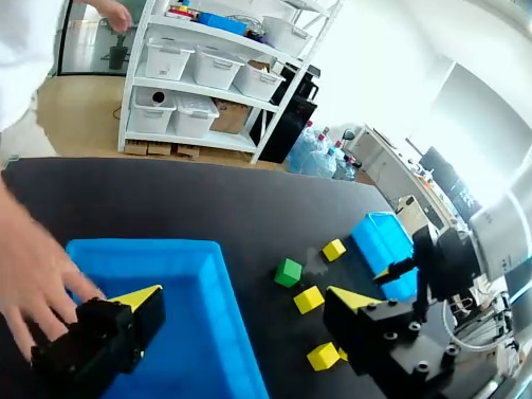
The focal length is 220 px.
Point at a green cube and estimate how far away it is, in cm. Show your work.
Pixel: (289, 272)
Edge pixels: (282, 285), (294, 261)
Span in pixels = sqrt((294 - 282)^2 + (285 - 261)^2) = 27 px
Physical span: about 4.1 cm
Depth = focal length * physical span / span in pixels = 220 * 4.1 / 27 = 33.4 cm
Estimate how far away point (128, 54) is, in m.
2.035
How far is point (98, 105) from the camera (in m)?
1.625
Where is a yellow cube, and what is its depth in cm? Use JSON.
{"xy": [310, 298], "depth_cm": 29.8}
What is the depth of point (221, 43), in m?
1.373
